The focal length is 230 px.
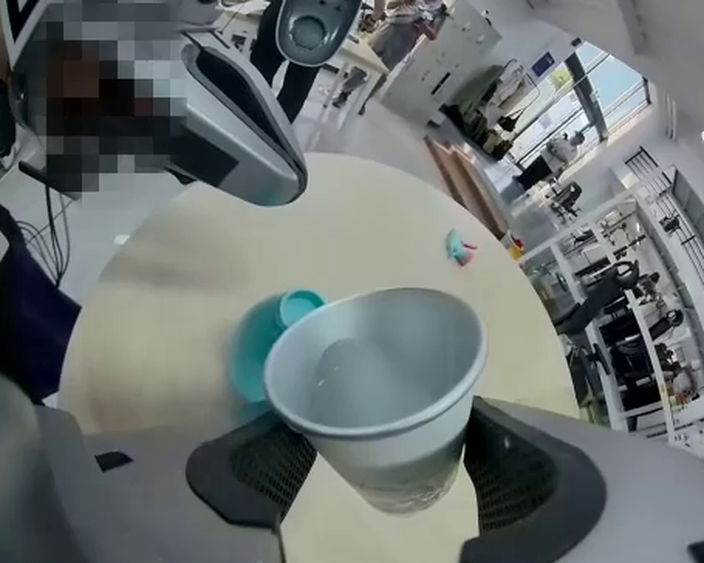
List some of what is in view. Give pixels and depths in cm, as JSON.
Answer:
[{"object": "pale paper cup", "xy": [375, 371], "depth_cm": 9.1}]

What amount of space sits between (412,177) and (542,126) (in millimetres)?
5648

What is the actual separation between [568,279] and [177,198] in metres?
2.188

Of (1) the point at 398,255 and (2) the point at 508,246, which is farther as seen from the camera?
(2) the point at 508,246

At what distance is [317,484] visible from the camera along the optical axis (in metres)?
0.179

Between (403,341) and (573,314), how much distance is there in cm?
154.7

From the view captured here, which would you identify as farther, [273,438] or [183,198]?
[183,198]

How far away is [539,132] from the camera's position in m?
3.564

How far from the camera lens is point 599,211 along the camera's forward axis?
3.633ft

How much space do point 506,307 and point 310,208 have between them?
1.545 ft

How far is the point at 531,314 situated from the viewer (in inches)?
20.39

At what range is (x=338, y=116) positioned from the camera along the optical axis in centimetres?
224.7

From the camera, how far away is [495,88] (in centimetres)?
272.1

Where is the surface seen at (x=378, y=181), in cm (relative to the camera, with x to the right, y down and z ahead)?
(5.0, -20.6, 45.8)

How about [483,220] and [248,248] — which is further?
[483,220]

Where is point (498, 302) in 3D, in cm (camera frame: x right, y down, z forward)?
(32.8, 4.7, 45.9)

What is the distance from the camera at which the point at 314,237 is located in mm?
322

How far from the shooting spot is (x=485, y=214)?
2.369 metres
